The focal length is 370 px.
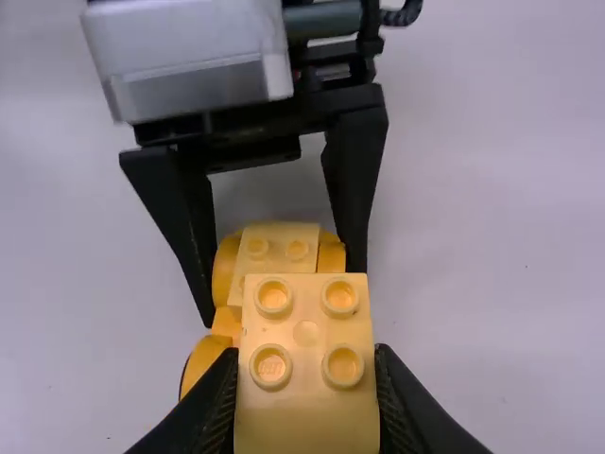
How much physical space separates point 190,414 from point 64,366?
145 mm

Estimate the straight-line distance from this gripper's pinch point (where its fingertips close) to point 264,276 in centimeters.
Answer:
2.6

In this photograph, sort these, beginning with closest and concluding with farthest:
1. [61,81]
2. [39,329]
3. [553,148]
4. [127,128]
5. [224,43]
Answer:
1. [224,43]
2. [39,329]
3. [553,148]
4. [127,128]
5. [61,81]

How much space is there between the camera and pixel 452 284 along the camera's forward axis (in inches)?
7.16

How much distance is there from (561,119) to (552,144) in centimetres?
2.6

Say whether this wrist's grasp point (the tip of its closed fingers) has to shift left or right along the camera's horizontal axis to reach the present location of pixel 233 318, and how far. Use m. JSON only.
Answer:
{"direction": "left", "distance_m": 0.029}

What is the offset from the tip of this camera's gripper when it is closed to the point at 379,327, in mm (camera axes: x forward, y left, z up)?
(78, -35, -10)

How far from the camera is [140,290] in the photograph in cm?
18.9

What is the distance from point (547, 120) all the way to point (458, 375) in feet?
0.594

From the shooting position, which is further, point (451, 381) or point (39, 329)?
point (39, 329)

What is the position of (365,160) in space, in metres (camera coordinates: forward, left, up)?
(0.142, -0.024, 0.027)

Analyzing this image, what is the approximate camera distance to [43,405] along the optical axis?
161 millimetres

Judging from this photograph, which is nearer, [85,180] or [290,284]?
[290,284]

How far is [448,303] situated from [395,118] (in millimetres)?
130

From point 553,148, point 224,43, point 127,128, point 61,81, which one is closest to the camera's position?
point 224,43

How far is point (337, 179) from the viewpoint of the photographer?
149mm

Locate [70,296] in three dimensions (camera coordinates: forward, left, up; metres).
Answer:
(0.189, 0.120, -0.033)

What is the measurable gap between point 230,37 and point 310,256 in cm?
8.8

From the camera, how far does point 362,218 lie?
15.1 cm

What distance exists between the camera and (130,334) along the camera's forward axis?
0.579 feet

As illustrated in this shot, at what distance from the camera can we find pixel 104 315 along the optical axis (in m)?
0.182

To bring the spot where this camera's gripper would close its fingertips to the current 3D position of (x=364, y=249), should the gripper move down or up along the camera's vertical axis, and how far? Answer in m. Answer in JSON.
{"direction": "up", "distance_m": 0.027}

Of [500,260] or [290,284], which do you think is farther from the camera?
[500,260]

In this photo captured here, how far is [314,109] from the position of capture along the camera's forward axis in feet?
0.441

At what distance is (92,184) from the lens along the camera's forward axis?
0.750ft

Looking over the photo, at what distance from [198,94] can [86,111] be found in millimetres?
230

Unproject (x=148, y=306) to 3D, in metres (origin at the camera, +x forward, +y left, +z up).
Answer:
(0.184, 0.077, -0.038)
